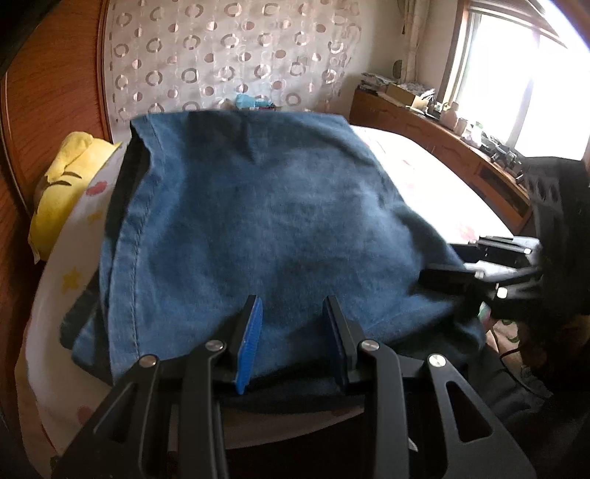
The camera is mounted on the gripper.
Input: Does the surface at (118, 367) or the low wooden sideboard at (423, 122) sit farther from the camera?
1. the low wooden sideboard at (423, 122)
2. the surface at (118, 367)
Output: 1. the low wooden sideboard at (423, 122)
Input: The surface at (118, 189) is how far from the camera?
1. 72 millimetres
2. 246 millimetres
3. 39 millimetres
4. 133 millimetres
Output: 4. 133 millimetres
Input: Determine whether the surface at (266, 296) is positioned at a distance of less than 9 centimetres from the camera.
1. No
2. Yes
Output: 1. No
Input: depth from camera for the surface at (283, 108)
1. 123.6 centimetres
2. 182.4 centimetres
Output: 2. 182.4 centimetres
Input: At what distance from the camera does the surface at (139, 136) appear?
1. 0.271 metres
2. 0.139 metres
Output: 2. 0.139 metres
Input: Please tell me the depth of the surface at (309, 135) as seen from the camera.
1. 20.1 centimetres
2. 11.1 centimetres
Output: 1. 20.1 centimetres
